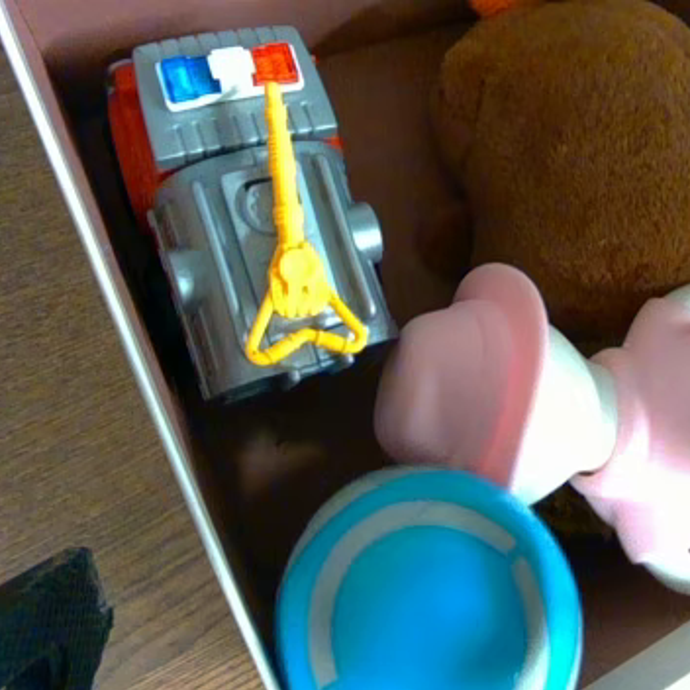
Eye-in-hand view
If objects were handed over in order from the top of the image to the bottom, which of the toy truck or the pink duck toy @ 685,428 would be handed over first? the toy truck
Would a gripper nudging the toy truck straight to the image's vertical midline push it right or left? right
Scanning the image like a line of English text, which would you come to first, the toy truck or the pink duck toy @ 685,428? the toy truck
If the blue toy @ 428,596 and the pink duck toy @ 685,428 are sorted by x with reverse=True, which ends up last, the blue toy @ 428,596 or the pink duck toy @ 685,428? the blue toy
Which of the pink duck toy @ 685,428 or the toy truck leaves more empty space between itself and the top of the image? the pink duck toy
